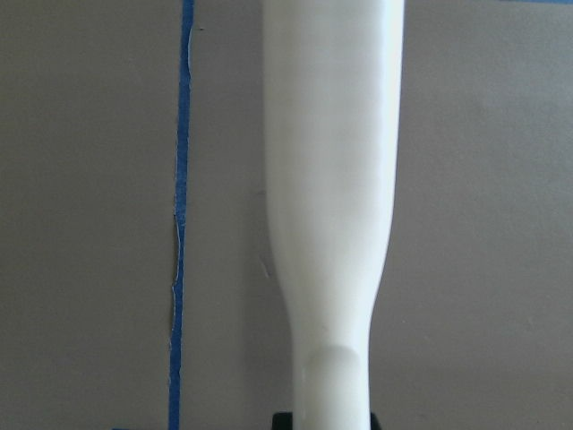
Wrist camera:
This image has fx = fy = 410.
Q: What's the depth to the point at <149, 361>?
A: 14.9 in
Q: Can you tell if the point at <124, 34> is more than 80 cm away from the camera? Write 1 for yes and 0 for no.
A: 0
